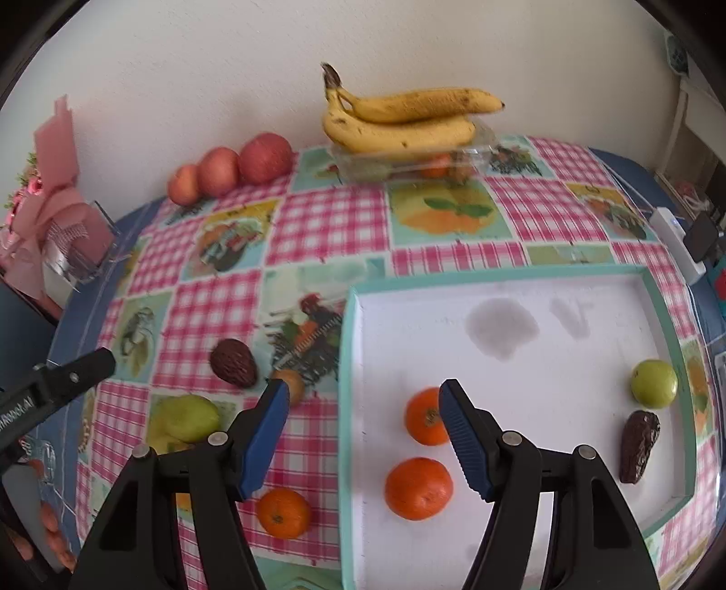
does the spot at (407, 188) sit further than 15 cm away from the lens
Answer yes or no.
yes

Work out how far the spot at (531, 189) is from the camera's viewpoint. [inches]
10.2 in

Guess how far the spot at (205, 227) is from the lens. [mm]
312 mm

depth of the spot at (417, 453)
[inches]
6.2 in

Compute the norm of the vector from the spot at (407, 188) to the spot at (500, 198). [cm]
10.3 cm

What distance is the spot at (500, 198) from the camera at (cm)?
25.4 cm

